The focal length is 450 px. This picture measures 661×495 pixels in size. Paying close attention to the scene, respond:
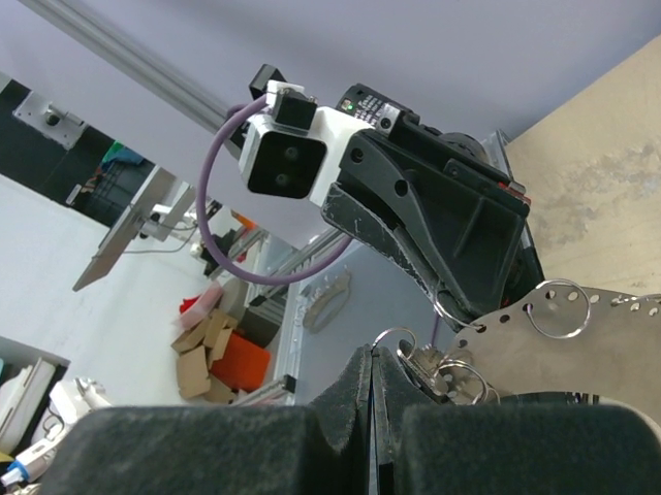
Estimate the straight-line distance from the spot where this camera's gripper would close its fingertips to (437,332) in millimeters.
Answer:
499

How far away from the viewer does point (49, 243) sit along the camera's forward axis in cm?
263.8

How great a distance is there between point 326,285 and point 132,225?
59.5 cm

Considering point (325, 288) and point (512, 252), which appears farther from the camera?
point (325, 288)

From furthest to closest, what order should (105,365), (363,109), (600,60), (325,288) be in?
(105,365) → (325,288) → (600,60) → (363,109)

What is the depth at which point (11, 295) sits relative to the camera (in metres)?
2.411

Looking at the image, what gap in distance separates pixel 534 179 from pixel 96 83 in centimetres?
80.2

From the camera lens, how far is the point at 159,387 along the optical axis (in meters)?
2.635

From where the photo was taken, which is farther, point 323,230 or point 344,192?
point 323,230

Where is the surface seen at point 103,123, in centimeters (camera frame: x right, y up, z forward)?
(-45.8, 25.3, 96.6)

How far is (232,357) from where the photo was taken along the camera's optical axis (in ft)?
8.512

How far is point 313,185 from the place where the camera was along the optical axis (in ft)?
0.926

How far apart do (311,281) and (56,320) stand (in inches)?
80.43

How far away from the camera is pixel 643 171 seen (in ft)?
1.592

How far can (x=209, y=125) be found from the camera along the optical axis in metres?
0.747

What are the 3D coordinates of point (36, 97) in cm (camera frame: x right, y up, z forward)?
(-64.5, 33.2, 106.2)

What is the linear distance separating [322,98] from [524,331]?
64.1cm

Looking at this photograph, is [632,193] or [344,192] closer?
[344,192]

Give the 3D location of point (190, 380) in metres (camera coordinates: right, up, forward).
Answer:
(-0.776, -0.745, 2.591)

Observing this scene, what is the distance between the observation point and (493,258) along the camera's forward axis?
20.1 centimetres

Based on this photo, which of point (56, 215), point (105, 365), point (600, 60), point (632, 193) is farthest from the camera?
point (56, 215)

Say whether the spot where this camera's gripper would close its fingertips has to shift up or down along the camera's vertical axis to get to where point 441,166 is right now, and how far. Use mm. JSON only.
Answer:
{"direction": "up", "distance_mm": 72}

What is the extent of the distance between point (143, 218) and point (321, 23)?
2.609 ft

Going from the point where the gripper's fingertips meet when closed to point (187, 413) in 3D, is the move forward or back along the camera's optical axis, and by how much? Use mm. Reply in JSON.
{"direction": "back", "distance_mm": 112}

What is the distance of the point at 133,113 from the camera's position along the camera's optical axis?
0.929 meters

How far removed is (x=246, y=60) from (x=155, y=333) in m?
2.399

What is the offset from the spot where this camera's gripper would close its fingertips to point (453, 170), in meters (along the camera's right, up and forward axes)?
(0.050, 0.068, 0.083)
